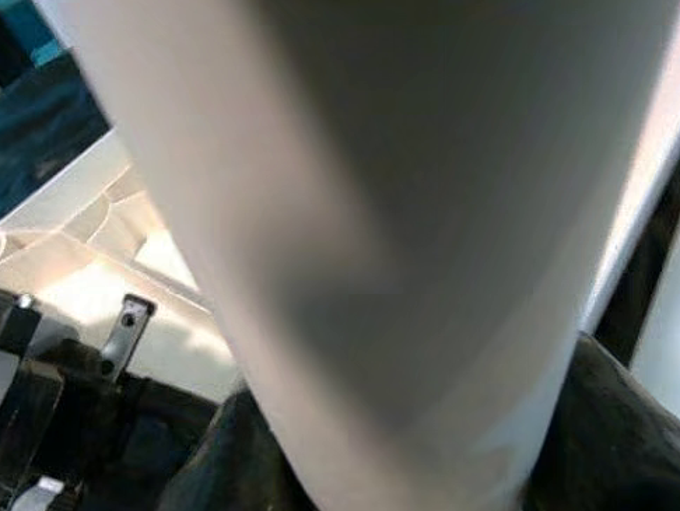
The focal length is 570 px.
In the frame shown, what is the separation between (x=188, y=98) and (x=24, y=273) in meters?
0.274

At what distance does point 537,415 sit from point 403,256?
0.088 feet

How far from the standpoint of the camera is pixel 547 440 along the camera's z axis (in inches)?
2.62

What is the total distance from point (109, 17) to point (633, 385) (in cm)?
6.5

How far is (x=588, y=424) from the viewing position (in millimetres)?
63

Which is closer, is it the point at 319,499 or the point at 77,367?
the point at 319,499

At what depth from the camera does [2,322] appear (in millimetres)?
141

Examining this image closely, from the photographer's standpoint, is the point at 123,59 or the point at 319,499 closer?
the point at 123,59

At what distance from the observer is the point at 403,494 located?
60 millimetres

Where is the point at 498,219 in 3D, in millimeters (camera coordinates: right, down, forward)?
(15, -3, 52)

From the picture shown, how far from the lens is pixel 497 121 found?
46mm

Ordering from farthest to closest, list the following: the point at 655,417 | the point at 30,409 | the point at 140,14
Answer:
the point at 30,409 > the point at 655,417 > the point at 140,14

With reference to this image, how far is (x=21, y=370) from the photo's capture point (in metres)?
0.141

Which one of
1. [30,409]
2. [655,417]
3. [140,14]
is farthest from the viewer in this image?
[30,409]

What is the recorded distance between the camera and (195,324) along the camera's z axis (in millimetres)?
253

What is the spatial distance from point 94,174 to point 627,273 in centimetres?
24.7

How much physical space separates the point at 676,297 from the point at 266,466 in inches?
7.14

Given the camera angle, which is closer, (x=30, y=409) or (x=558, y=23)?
(x=558, y=23)

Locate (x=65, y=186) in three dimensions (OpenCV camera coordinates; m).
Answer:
(-0.136, -0.034, 0.282)

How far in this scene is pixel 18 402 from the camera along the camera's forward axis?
140mm

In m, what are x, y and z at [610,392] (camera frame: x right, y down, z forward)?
(0.031, 0.016, 0.064)

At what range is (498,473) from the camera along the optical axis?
0.208 ft
